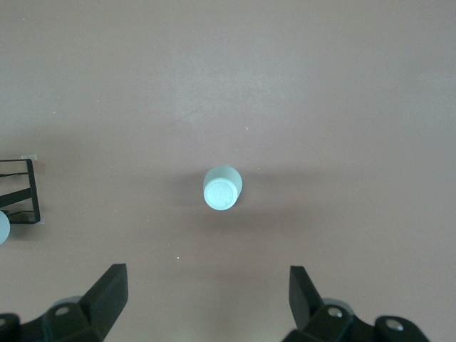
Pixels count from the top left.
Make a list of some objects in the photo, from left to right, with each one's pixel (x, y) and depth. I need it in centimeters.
light blue cup: [4, 222]; 48.6 cm
black metal rack: [33, 216]; 55.7 cm
light blue cup: [222, 184]; 45.4 cm

